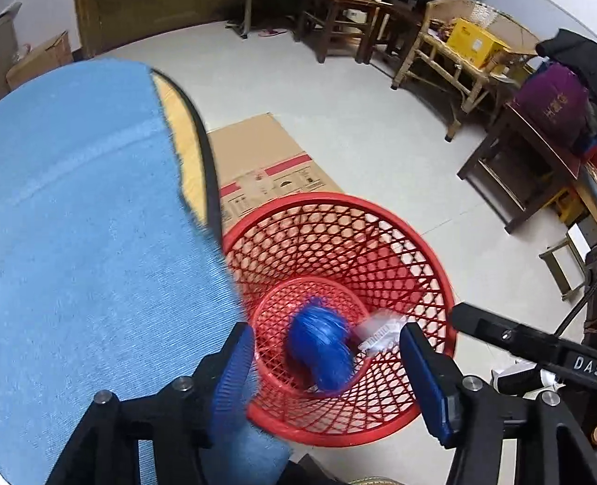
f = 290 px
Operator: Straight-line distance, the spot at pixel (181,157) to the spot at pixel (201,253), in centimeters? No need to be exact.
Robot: approximately 10 cm
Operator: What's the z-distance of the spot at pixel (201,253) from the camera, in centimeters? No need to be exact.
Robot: approximately 20 cm
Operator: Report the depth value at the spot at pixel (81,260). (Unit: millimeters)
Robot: approximately 182 mm
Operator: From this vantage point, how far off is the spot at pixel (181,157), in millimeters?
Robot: approximately 240 mm
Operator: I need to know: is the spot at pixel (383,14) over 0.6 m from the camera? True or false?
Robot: true
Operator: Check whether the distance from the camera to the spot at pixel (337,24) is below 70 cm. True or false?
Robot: false
